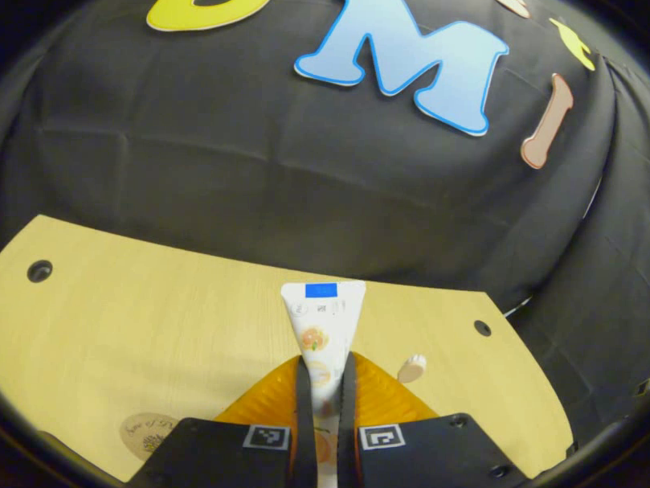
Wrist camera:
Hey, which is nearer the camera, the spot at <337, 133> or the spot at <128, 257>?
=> The spot at <128, 257>.
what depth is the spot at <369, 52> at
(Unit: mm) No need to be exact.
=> About 369 mm.
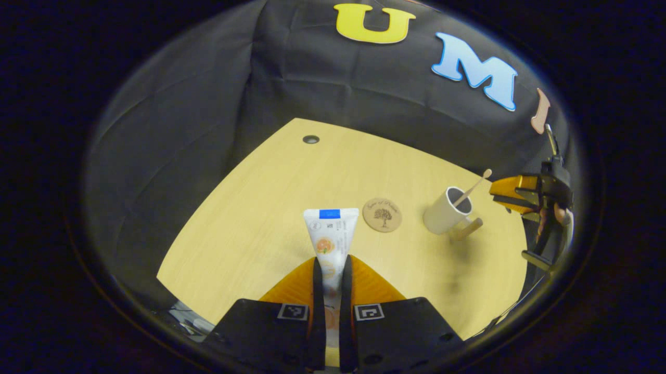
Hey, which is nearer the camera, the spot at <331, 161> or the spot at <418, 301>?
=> The spot at <418, 301>.
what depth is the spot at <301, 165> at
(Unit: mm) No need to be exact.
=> About 462 mm.
